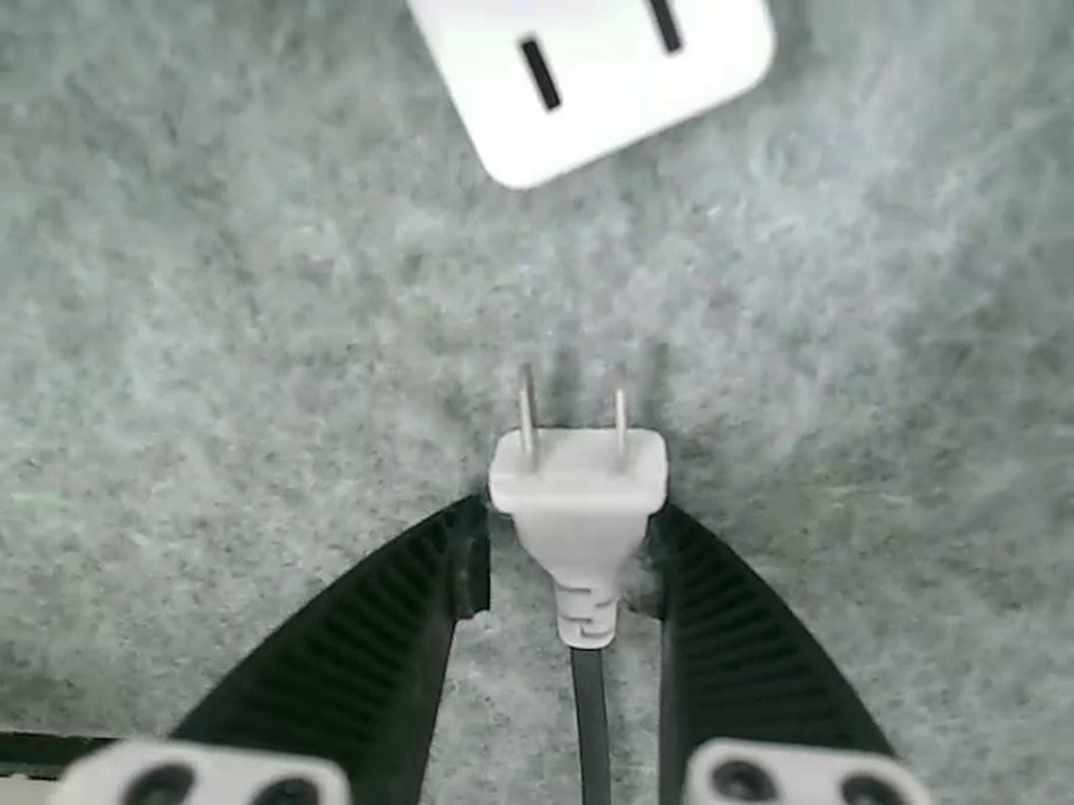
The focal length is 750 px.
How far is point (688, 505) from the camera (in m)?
0.117
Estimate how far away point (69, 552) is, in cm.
13.0
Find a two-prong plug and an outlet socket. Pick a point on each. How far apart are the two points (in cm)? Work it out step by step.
Two-prong plug: at (579, 478), depth: about 10.4 cm
Outlet socket: at (588, 57), depth: about 6.9 cm
Difference in the image plane: about 4.2 cm
Depth difference = 10.4 - 6.9 = 3.5 cm
Total distance = sqrt(difference in the image plane^2 + depth difference^2) = sqrt(4.2^2 + 3.5^2) = 5.5 cm
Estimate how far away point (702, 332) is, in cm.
10.3
